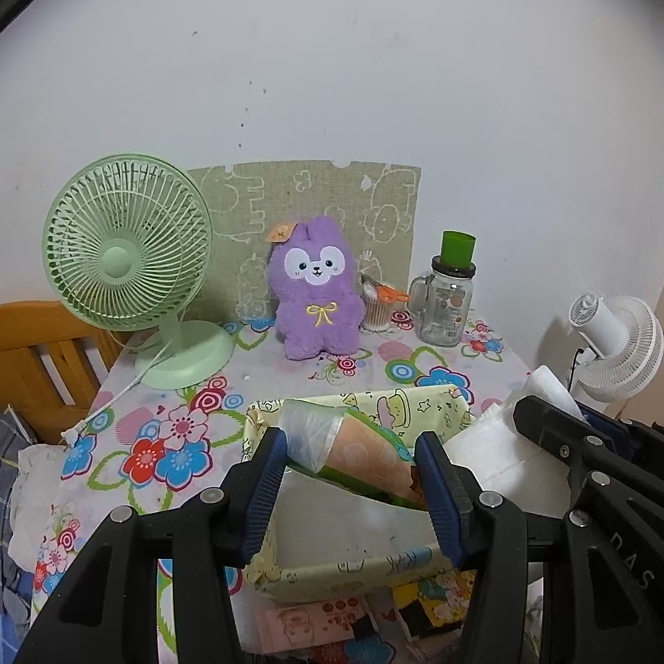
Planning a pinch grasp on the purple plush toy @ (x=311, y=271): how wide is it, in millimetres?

120

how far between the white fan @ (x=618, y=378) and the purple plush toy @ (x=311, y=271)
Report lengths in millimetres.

710

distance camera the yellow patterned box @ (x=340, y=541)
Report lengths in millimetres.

251

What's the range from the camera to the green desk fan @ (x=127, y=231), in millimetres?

246

